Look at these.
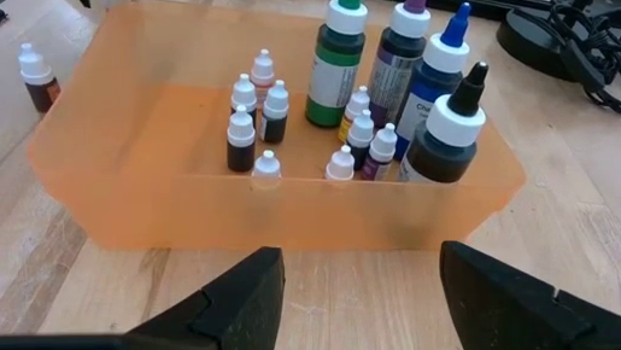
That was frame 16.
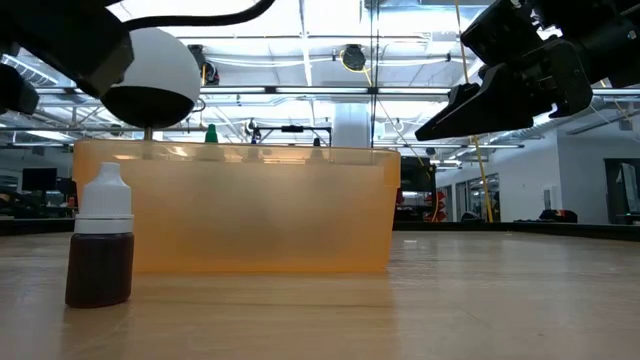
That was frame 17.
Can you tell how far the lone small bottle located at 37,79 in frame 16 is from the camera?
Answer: 27.3 centimetres
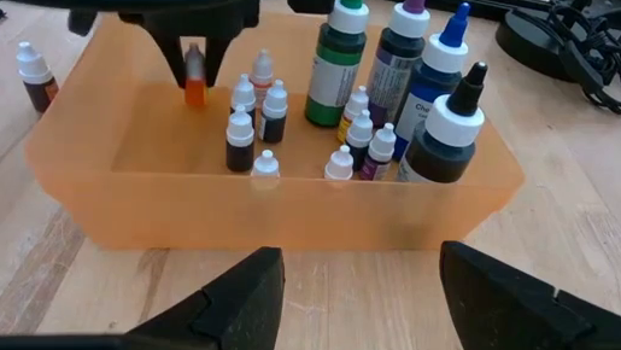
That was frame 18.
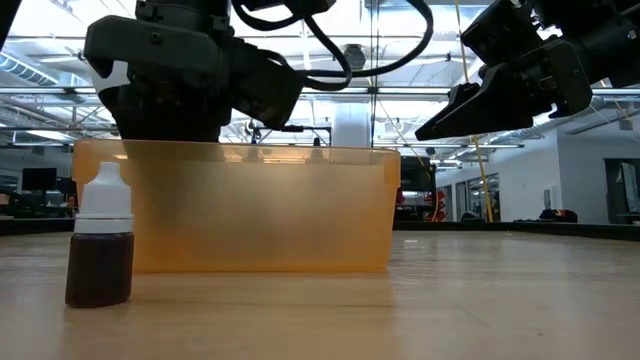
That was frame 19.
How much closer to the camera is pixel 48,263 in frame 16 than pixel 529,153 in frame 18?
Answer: 13.6 centimetres
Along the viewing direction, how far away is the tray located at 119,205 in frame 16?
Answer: 19.0 centimetres
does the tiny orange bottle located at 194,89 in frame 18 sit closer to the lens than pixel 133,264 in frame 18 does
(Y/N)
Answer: N
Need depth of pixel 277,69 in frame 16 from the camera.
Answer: 33.7 centimetres
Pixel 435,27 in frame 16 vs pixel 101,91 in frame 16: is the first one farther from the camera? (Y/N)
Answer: Y
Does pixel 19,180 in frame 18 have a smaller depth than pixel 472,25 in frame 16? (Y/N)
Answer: Y
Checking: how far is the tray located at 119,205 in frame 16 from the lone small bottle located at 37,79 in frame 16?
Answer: 14.9 centimetres
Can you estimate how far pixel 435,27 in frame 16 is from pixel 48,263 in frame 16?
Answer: 49.2 centimetres
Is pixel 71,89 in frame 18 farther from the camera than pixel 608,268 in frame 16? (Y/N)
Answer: N
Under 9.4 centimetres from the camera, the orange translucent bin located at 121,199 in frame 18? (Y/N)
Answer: N
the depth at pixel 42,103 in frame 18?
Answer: 28.4 centimetres
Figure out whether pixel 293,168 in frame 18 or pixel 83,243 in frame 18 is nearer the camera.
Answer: pixel 83,243 in frame 18
